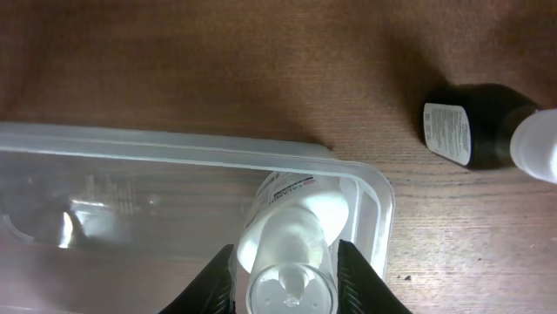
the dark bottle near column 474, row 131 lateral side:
Right.
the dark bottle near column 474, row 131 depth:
6 in.
